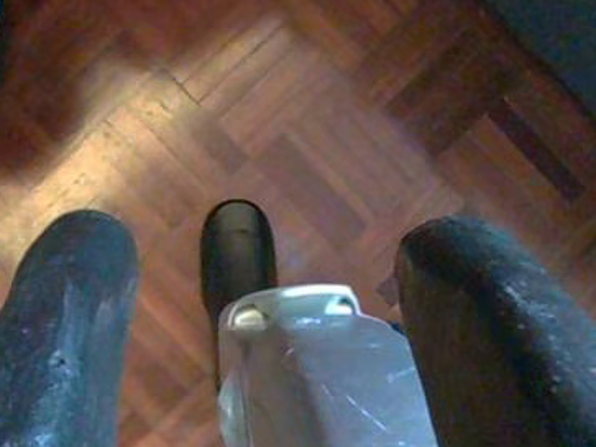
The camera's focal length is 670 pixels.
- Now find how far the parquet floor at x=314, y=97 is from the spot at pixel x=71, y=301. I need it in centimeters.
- Approx. 60.2 centimeters.
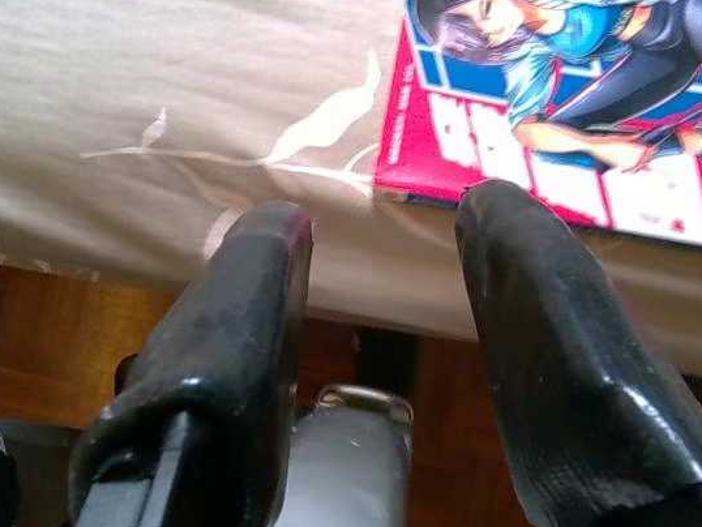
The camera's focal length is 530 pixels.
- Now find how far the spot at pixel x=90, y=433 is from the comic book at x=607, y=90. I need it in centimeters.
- Approx. 19.7 centimeters.
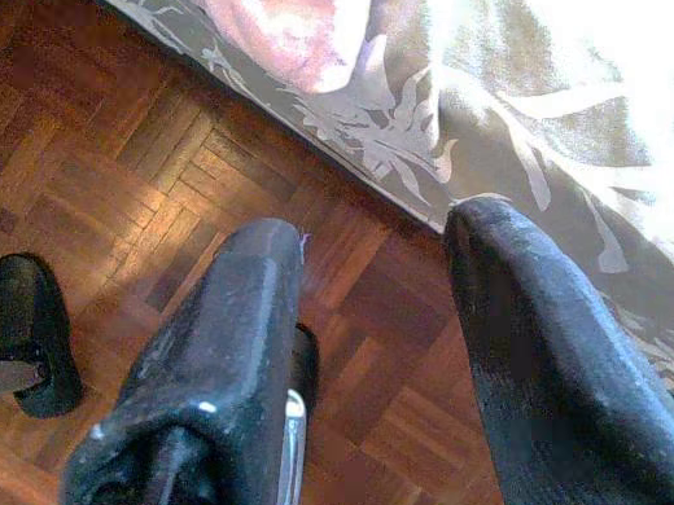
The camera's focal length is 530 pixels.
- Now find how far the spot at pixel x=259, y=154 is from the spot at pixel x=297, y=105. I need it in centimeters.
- Approx. 26.8 centimeters.
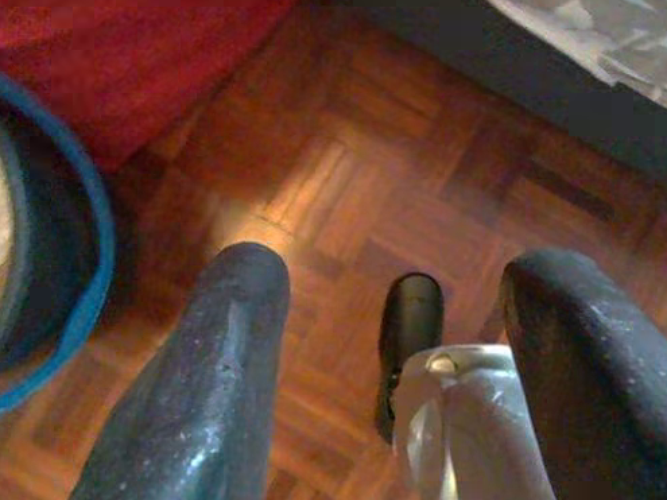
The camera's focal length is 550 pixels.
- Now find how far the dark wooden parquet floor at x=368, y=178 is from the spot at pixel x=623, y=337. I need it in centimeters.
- Approx. 60.3 centimeters.
